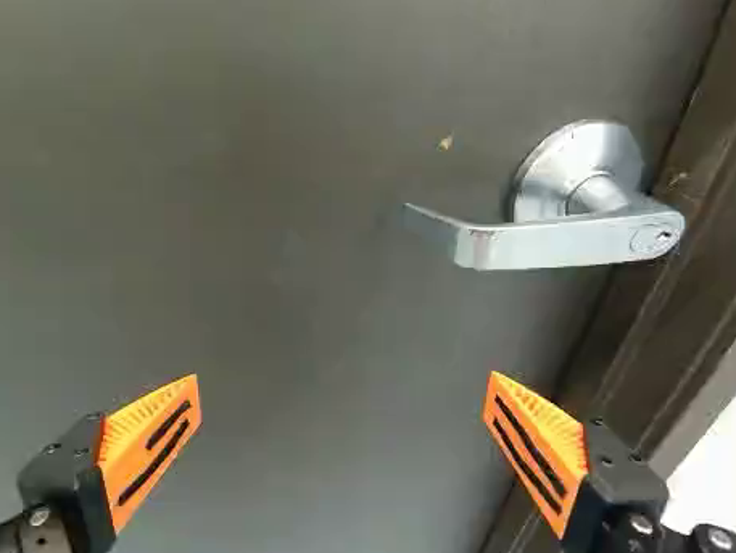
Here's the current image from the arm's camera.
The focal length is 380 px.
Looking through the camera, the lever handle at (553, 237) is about 20 centimetres away.
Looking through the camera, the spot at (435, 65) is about 21 centimetres away.
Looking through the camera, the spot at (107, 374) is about 26 centimetres away.
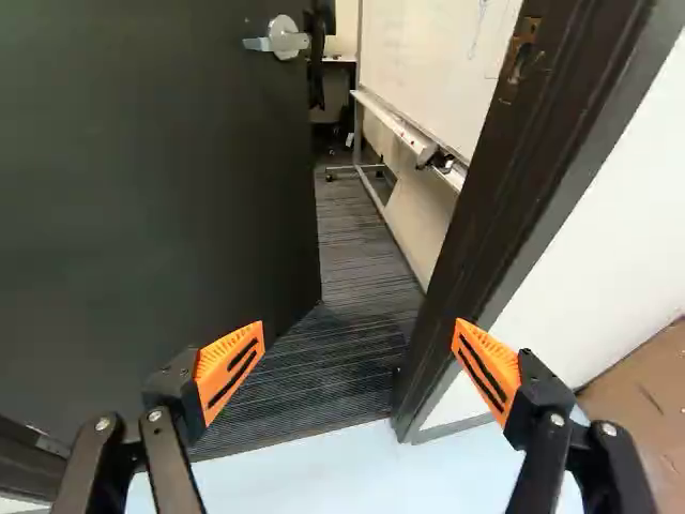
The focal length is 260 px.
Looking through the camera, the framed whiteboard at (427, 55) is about 93 centimetres away.
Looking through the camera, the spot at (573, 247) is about 33 centimetres away.
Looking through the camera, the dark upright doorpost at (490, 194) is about 31 centimetres away.
